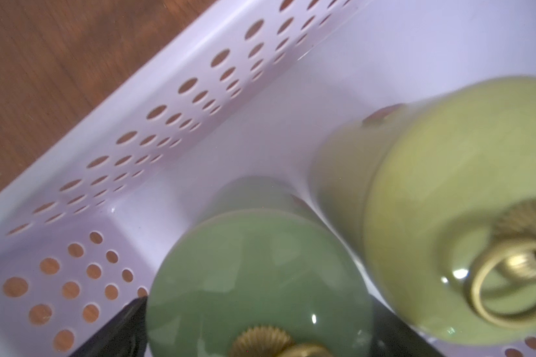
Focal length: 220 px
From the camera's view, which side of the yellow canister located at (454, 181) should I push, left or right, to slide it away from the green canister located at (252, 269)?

Left.

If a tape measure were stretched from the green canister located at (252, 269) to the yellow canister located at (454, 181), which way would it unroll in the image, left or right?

Right.

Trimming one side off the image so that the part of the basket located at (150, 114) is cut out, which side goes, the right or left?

Left.

